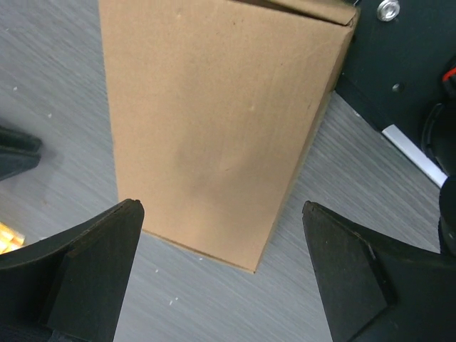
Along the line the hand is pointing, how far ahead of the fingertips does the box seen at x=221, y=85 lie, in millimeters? 51 mm.
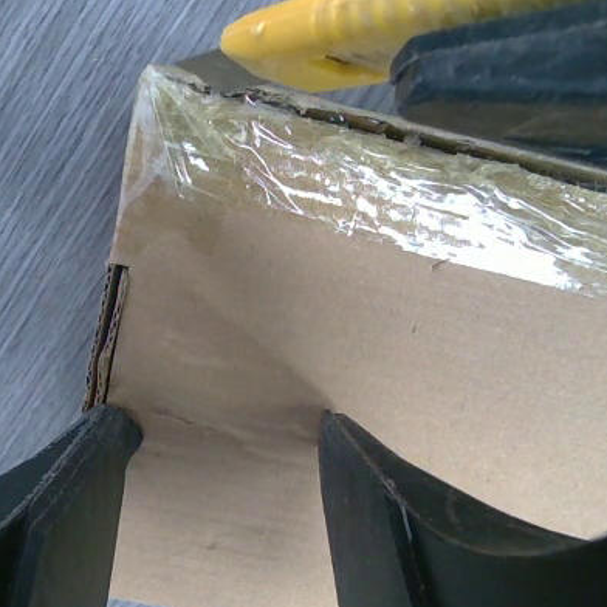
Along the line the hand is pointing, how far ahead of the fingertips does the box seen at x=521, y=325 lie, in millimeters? 14 mm.
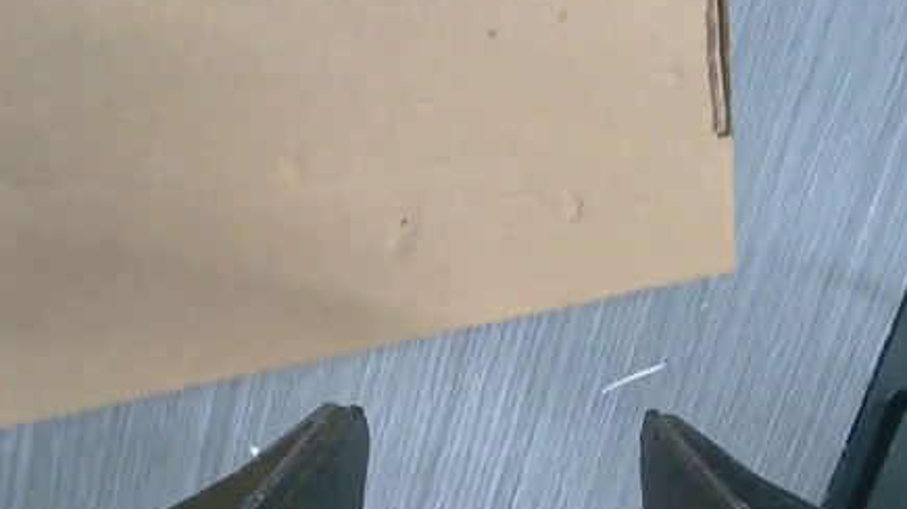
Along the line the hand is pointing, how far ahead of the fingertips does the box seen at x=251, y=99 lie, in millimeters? 81 mm.
